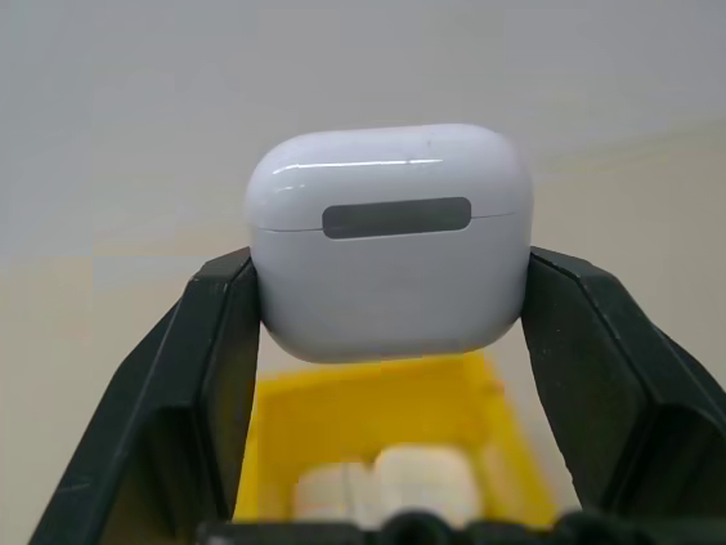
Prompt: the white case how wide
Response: Side to side, the width of the white case is about 4.8 centimeters.

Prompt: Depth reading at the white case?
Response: The z-distance from the camera to the white case is 8.4 centimeters.

